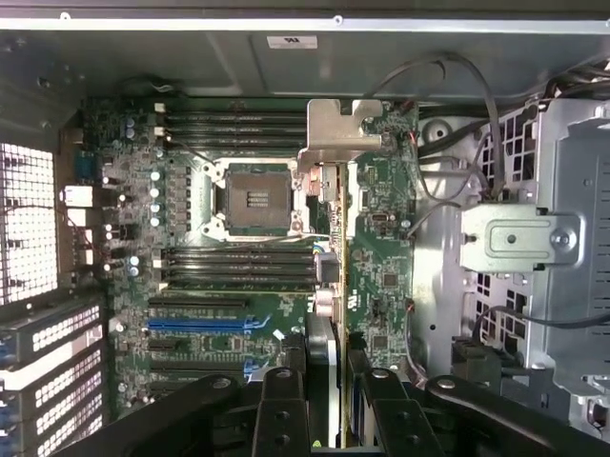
Depth to the CPU socket, please. In this image, the depth of the CPU socket is roughly 33.9 cm.
camera to pixel (265, 184) distance pls In this image, the depth of pixel (265, 184) is roughly 33.8 cm.
